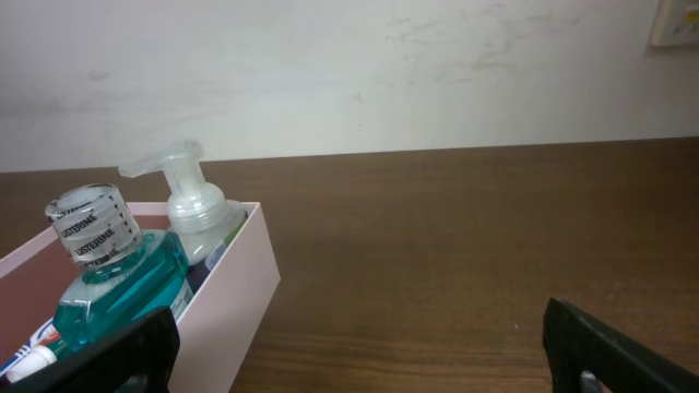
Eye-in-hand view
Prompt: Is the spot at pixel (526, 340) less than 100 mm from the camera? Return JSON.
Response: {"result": false}

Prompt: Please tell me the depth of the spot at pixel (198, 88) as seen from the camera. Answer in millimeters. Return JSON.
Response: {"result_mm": 605}

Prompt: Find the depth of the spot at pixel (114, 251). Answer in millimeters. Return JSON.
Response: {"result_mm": 177}

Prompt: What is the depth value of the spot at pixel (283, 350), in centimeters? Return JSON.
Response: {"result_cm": 29.0}

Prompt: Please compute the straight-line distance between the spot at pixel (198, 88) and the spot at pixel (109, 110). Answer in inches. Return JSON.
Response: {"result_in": 7.4}

